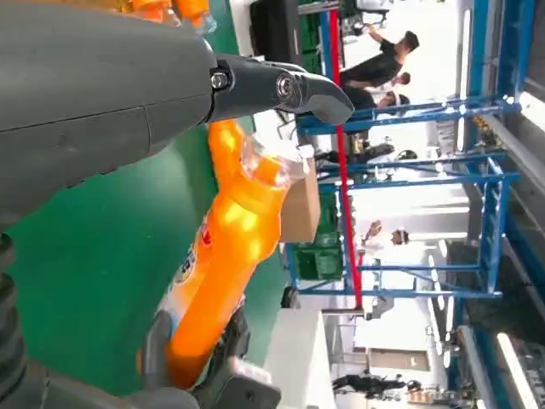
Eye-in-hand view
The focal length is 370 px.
measured distance the spot at (202, 137) to the spot at (35, 342) (meters)	0.419
the spot at (193, 136) z-depth (meters)	0.624
the spot at (193, 136) distance from the spot at (259, 334) (meters)	0.505
range to the spot at (259, 334) (meters)	0.873
